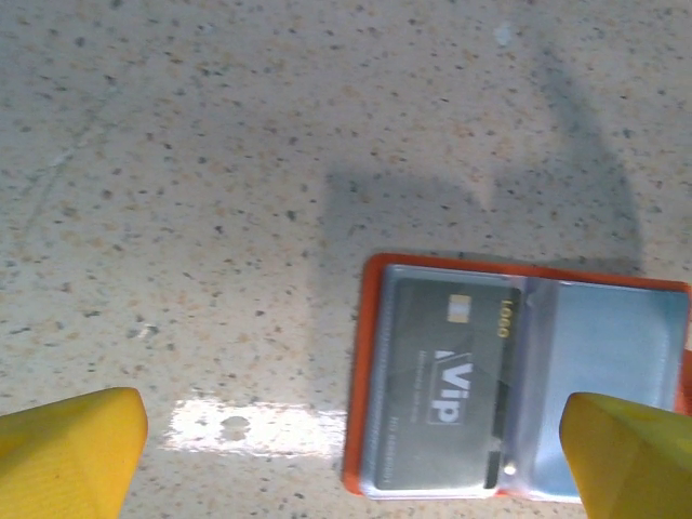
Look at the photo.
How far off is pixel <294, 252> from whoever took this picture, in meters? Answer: About 0.166 m from the camera.
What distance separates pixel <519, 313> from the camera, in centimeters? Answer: Around 17.4 cm.
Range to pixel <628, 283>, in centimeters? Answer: Close to 18.7 cm.
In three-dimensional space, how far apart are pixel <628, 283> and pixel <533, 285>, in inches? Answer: About 1.9 in, straight-line.
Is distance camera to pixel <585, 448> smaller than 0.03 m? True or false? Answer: false
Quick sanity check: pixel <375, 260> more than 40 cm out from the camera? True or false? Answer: false
